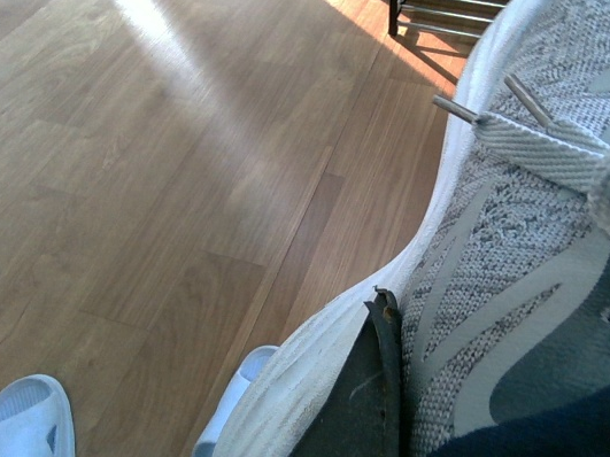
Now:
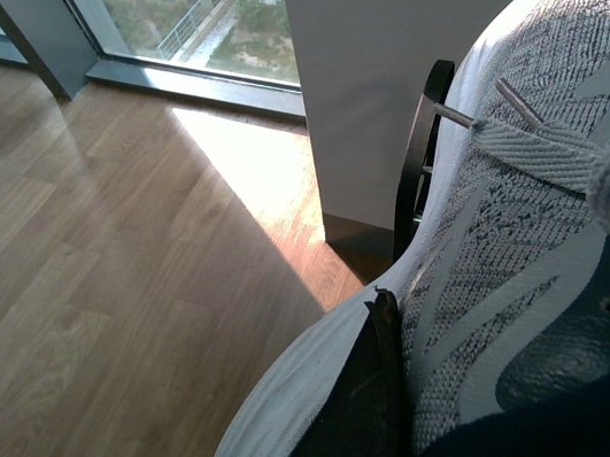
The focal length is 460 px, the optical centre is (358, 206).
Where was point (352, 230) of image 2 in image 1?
hidden
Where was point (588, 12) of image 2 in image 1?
moved
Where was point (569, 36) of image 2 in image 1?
moved
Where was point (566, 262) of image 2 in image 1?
on the gripper
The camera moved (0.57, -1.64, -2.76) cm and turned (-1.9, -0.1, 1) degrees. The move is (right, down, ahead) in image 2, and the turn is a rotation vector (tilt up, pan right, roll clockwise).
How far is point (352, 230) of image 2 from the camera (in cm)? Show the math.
In image 1: hidden, so can't triangulate
Estimated depth: about 84.6 cm
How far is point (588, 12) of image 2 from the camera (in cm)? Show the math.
In image 1: it moved, so can't triangulate
Estimated depth: about 11.6 cm
